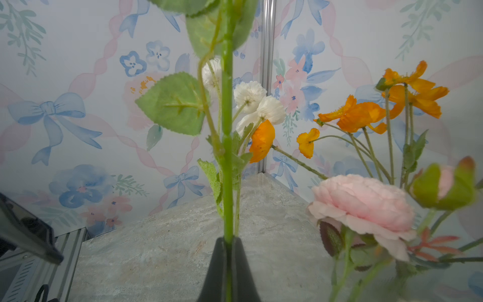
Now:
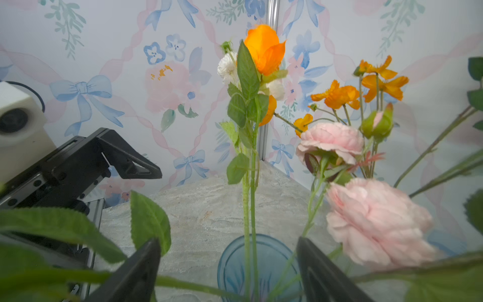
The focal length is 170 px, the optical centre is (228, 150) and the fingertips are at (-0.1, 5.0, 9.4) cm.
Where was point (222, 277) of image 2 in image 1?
out of view
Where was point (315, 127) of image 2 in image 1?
[336, 186]
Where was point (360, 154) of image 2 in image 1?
[415, 237]
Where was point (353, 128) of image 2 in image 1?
[396, 187]
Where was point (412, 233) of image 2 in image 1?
out of view
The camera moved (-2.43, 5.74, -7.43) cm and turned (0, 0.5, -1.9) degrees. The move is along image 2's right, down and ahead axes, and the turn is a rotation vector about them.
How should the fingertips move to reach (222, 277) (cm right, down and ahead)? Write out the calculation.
In image 1: out of view, so can't triangulate
Depth ≈ 19.5 cm
Right of the camera ≈ -0.7 cm
Down from the camera ≈ 13.7 cm
Offset = (right, down, depth) - fingertips = (-0.7, 13.7, 19.5) - (-0.1, 5.0, 9.4) = (-0.6, 8.7, 10.1) cm
Between the fingers? no
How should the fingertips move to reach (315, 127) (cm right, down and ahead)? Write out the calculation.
In image 1: (336, 186)
Lens distortion: small
With the camera's turn undone = (336, 186) rotated by (0, -0.5, 1.9) degrees = (333, 189)
Disparity in y = 189 - 127 = 62 px
Pixels from centre = 189 - 150 = 39 px
Depth = (focal length · move down - pixels from centre · move ahead) / disparity = (170 · 5.74 - 39 · (-7.43)) / 62 = (975.8 - (-289.77)) / 62 = 1265.57 / 62 = 20.4 cm
Right of the camera ≈ 10.5 cm
Down from the camera ≈ -2.6 cm
Offset = (right, down, depth) - fingertips = (10.5, -2.6, 20.4) - (-0.1, 5.0, 9.4) = (10.6, -7.6, 11.0) cm
Between the fingers? no
